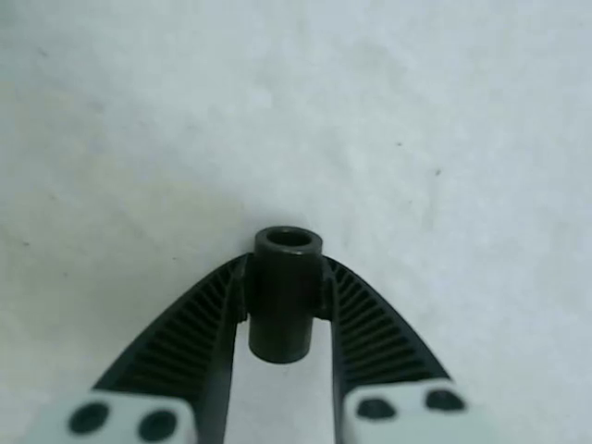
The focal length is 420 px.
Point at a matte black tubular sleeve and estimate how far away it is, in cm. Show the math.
Location: (285, 304)
Edge pixels: (278, 363), (289, 227)
Size in the image = √((289 − 278)² + (363 − 227)²) = 136 px
Actual size ≈ 4.1 cm
Depth = focal length × actual size ÷ size in the image = 420 × 4.1 ÷ 136 = 12.7 cm
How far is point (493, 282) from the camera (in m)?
0.13
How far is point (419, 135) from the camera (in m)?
0.12
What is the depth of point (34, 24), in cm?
11.1
